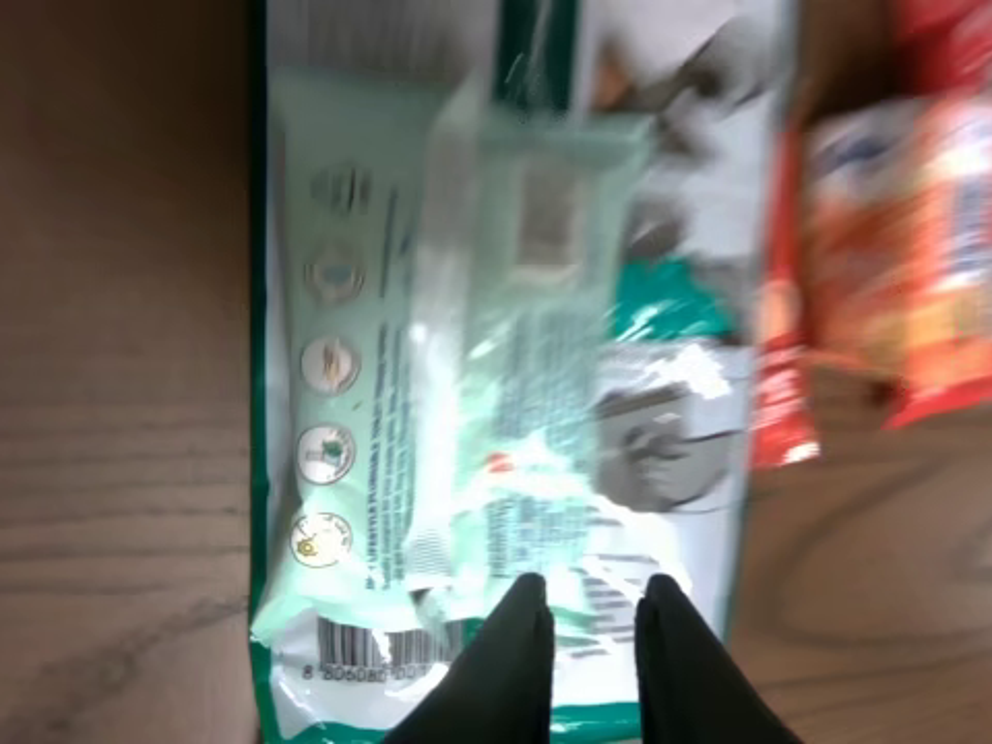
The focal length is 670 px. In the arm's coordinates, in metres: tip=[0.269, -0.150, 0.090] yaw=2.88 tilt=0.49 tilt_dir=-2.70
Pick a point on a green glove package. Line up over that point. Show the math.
Green glove package: pixel (503, 412)
Where the gripper would land: (478, 480)
Error right in the picture ≈ 0.005 m
Error up in the picture ≈ 0.016 m
Picture right, in the arm's axes = (cos(yaw), sin(yaw)) = (cos(2.88), sin(2.88)) = (-0.966, 0.259)
Picture up, in the arm's axes = (-sin(yaw), cos(yaw)) = (-0.259, -0.966)
Move = error right × picture right + error up × picture up = 0.005 × (-0.966, 0.259) + 0.016 × (-0.259, -0.966) = (-0.009, -0.014) m
Target = tip + move = (0.269, -0.150) + (-0.009, -0.014) = (0.260, -0.164) m
Length of the move = √((-0.009)² + (-0.014)²) = 0.017 m
Already lined up (within 0.02 m)? 0.017 < 0.02, so yes
